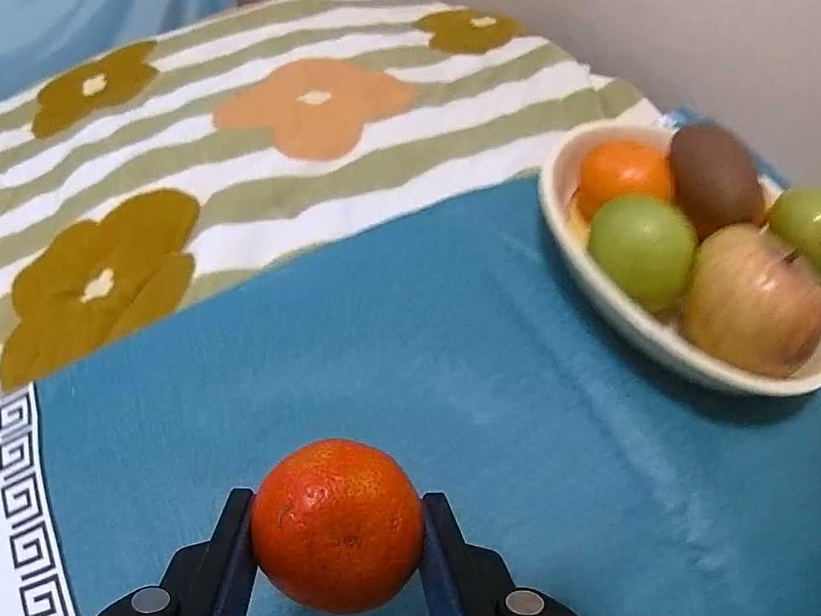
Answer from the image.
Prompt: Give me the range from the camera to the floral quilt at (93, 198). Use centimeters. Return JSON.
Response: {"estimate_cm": 59.1}

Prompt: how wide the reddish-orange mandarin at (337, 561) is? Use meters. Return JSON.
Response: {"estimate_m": 0.035}

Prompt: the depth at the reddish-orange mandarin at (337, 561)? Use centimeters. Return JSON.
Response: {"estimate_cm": 9.1}

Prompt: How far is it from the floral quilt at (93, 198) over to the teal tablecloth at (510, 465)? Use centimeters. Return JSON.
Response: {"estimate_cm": 61.9}

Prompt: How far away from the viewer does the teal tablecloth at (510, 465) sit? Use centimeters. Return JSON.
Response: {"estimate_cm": 18.8}

